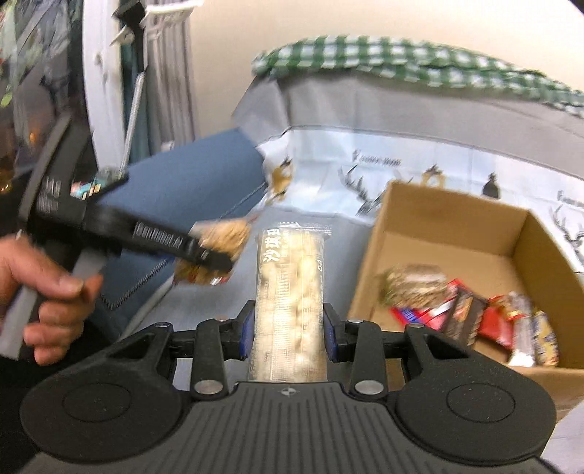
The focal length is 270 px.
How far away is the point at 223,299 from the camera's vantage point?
0.401 m

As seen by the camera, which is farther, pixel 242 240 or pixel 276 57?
pixel 276 57

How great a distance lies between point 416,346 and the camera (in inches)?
2.88

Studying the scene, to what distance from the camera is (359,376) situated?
0.062m

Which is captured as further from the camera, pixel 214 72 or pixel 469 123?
pixel 214 72

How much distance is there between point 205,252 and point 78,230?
0.112m

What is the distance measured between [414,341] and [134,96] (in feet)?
2.998

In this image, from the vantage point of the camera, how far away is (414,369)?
6.8 centimetres

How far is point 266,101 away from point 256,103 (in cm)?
3.4

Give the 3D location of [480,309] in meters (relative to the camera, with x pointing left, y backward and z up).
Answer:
(-0.249, -0.285, -0.084)

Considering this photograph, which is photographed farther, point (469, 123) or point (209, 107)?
point (209, 107)

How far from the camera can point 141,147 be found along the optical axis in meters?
0.819

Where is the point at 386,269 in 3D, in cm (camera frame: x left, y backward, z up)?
(-15.2, -40.9, -4.0)

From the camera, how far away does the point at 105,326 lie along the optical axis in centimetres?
29.8

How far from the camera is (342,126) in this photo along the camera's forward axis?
2.165 ft

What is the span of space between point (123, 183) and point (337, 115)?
54.2 centimetres

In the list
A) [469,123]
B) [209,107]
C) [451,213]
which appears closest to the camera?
[451,213]

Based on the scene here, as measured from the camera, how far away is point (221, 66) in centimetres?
87.4

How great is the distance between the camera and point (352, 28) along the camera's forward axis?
0.633 metres

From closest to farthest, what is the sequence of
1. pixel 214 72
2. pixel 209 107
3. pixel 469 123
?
pixel 469 123 → pixel 214 72 → pixel 209 107

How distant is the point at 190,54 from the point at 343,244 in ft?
3.300

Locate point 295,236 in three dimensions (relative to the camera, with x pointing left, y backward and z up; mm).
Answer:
(-3, -161, 5)

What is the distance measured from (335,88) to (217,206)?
44.4cm
